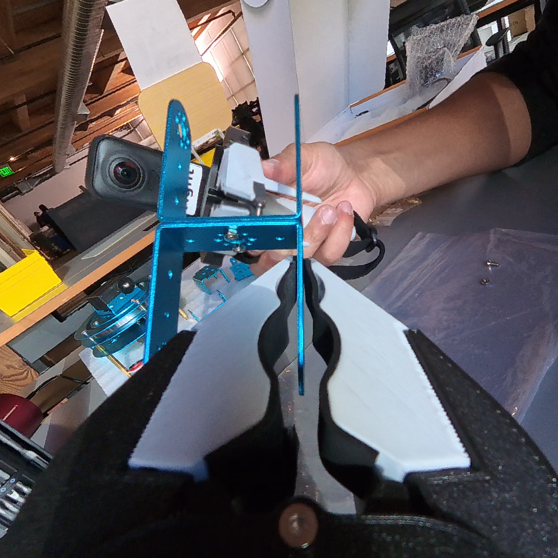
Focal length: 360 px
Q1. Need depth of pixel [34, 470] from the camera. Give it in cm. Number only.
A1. 29.0

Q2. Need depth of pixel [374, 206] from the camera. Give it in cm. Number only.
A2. 33.9

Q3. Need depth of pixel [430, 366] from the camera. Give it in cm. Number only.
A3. 8.1

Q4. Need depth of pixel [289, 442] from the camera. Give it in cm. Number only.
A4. 24.0

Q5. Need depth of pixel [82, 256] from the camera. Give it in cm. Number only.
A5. 169.0

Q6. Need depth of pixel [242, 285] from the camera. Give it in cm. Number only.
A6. 49.4

